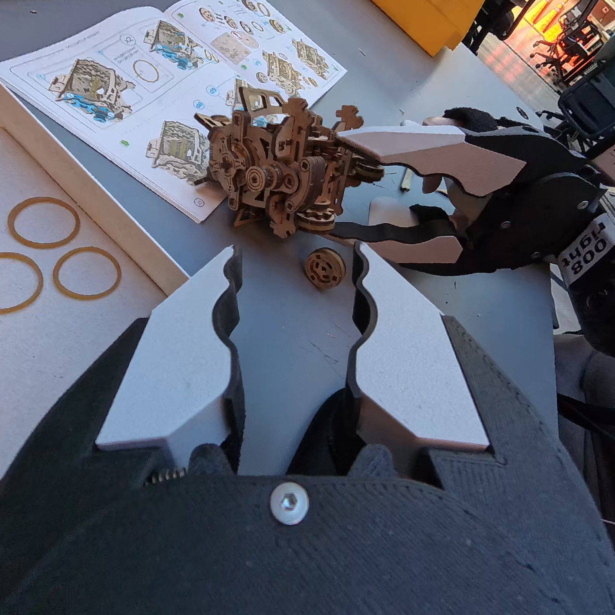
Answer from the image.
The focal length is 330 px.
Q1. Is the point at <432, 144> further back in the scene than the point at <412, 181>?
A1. no

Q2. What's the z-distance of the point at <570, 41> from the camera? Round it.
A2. 467 centimeters

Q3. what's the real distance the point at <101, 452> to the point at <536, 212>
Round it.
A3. 23 centimeters

